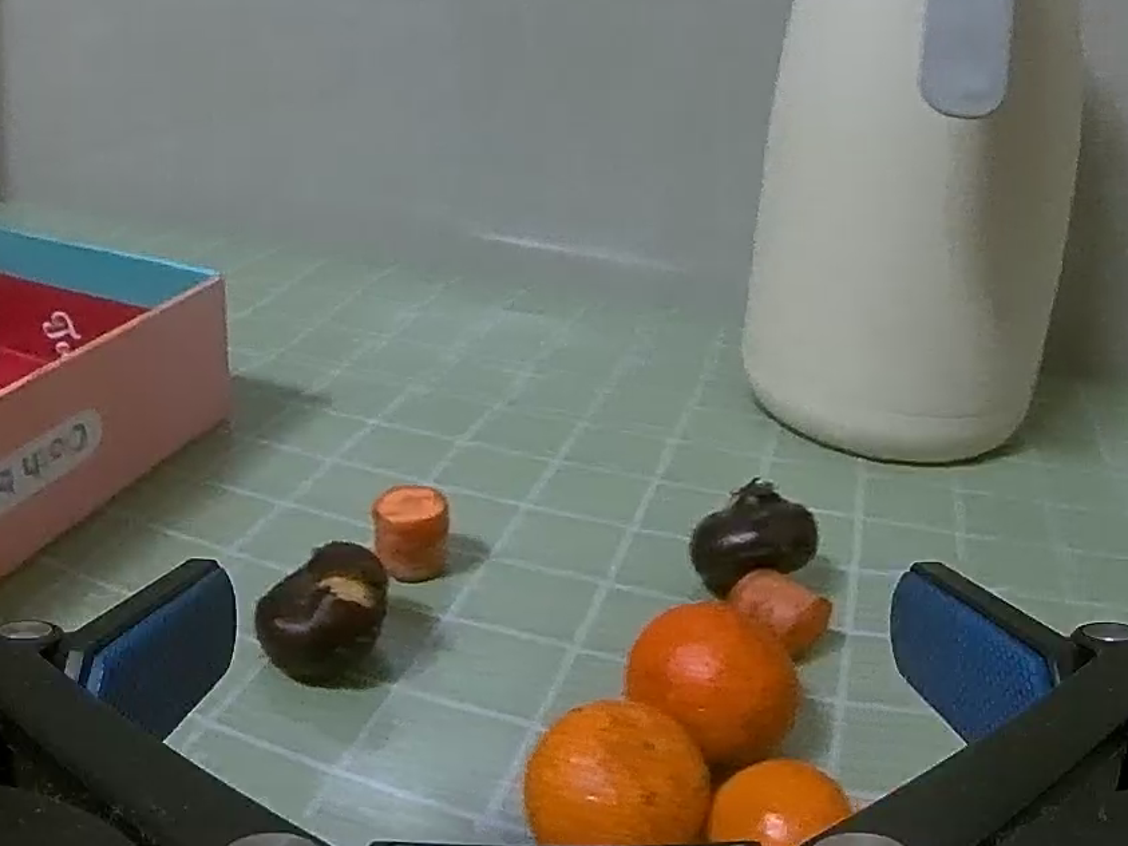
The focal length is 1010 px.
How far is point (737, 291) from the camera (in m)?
0.532
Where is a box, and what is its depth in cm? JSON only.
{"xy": [28, 398], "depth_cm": 26.2}
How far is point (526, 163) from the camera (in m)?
0.551
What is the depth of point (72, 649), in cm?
9.0
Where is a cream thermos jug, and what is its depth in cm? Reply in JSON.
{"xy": [927, 83], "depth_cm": 28.1}
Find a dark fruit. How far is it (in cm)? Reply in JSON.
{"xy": [756, 530], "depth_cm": 27.6}
